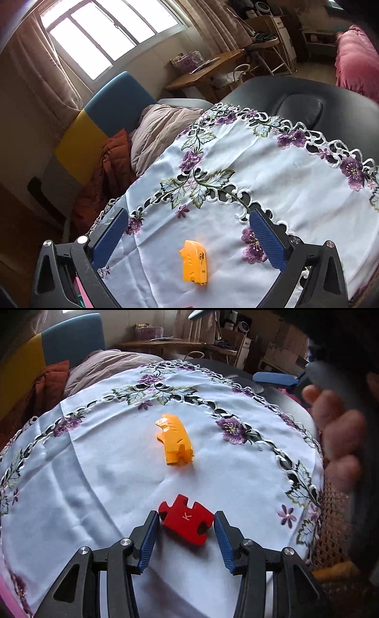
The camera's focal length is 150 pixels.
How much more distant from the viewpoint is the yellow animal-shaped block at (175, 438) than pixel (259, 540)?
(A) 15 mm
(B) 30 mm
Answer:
B
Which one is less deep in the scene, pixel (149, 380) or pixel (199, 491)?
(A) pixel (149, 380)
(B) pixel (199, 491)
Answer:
B
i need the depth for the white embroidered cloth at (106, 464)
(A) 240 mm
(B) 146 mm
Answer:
B
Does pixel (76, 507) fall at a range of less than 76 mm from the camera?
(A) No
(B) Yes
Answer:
A
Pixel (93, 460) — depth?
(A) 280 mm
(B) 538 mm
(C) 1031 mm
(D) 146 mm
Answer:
D
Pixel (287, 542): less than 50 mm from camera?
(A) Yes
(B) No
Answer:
B
